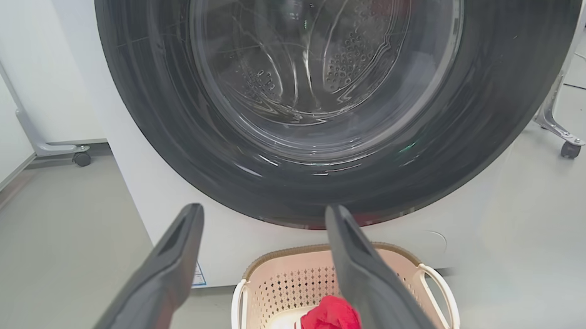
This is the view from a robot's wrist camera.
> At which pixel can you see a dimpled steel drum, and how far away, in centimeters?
(351, 56), 40.5cm
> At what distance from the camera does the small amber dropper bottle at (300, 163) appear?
I can't tell, because I don't see any small amber dropper bottle.
